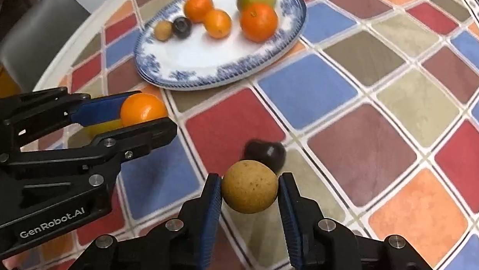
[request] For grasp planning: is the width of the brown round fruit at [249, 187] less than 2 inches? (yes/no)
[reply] yes
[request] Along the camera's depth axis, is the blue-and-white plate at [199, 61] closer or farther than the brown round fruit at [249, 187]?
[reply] farther
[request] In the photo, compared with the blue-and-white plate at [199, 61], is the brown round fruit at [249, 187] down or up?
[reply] down
